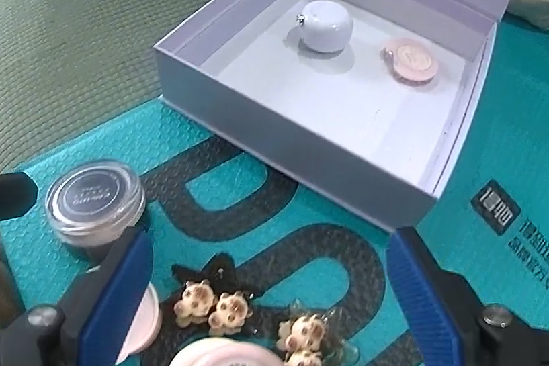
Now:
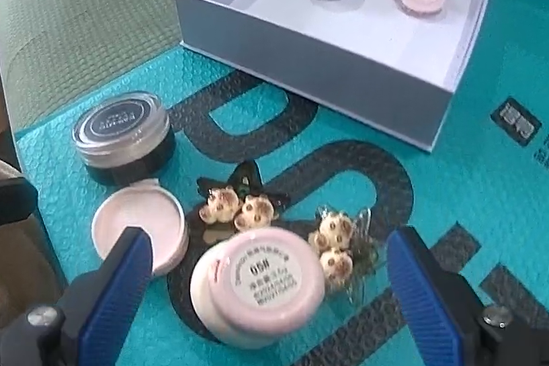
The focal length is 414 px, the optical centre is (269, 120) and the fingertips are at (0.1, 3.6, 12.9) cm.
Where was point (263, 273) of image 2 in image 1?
out of view
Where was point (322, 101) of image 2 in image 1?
[302, 179]
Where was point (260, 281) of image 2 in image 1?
out of view
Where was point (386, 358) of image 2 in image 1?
out of view
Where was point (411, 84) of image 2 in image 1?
[389, 180]
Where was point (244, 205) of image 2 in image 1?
[219, 303]
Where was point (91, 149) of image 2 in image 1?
[64, 227]
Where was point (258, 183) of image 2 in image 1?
[233, 273]
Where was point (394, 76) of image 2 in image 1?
[372, 171]
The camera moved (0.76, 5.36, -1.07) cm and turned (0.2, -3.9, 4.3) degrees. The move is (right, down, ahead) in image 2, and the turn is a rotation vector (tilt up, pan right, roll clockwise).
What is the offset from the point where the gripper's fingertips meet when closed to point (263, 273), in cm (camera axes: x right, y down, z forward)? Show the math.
Match in image 1: out of view, so can't triangulate
Estimated depth: about 15.9 cm
Right of the camera: about -0.2 cm
Down from the camera: about 6.2 cm
From the fingertips = (right, down, depth) - fingertips = (-0.2, 6.2, 15.9) - (0.1, 3.6, 12.9) = (-0.3, 2.6, 3.0) cm
Between the fingers? no
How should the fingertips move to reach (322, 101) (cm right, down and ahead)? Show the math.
Match in image 1: (302, 179)
Lens distortion: small
Without the rotation = (302, 179) rotated by (-0.2, 3.9, -4.3) degrees = (335, 177)
Shift in y = 177 - 101 = 76 px
Pixels from centre = 177 - 120 = 57 px
Depth = (focal length * move down - pixels from centre * move ahead) / shift = (414 * 5.36 - 57 * (-1.07)) / 76 = (2219.04 - (-60.99)) / 76 = 2280.03 / 76 = 30.0 cm
Right of the camera = (x - centre x) * depth / focal length = (322 - 269) * 30.0 / 414 = 3.8 cm
Down from the camera = (y - centre y) * depth / focal length = (101 - 120) * 30.0 / 414 = -1.4 cm
From the fingertips = (right, down, depth) - fingertips = (3.8, -1.4, 30.0) - (0.1, 3.6, 12.9) = (3.7, -5.0, 17.1) cm
Between the fingers? no
